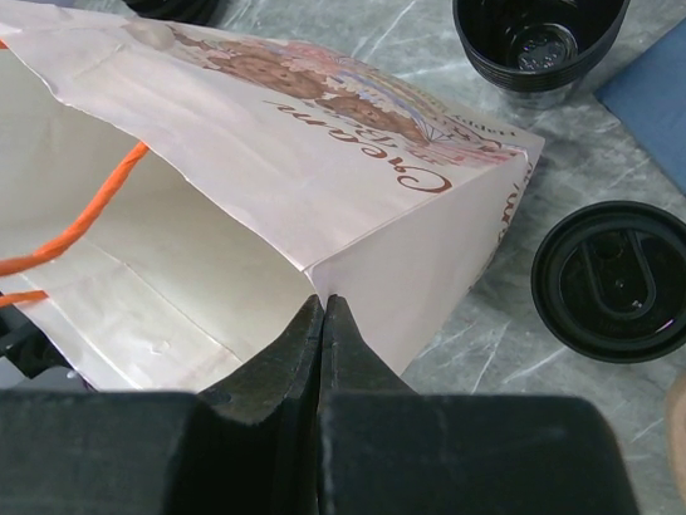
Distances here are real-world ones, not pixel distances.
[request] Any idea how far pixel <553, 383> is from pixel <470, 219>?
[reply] 21.1 cm
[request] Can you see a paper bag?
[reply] Yes
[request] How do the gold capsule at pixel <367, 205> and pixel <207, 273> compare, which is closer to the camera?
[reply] No gold capsule in this image
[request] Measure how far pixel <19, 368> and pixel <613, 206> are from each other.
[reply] 44.1 cm
